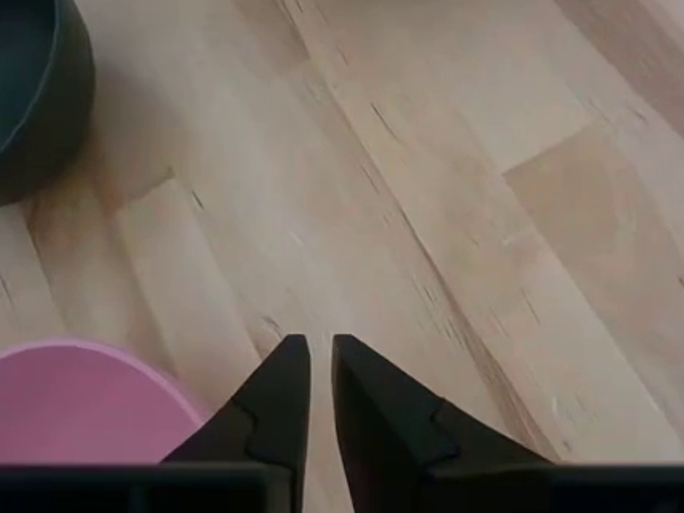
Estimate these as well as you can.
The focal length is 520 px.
The depth at the spot at 371,472 is 0.081 m.
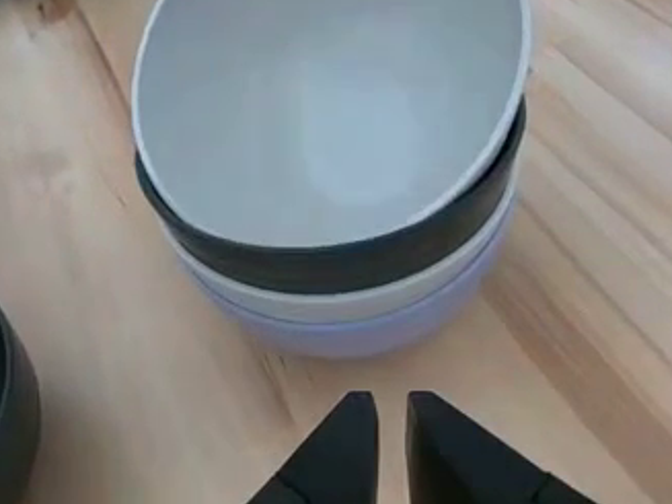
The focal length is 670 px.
The depth at the white bowl located at 329,83 is 0.295 m.
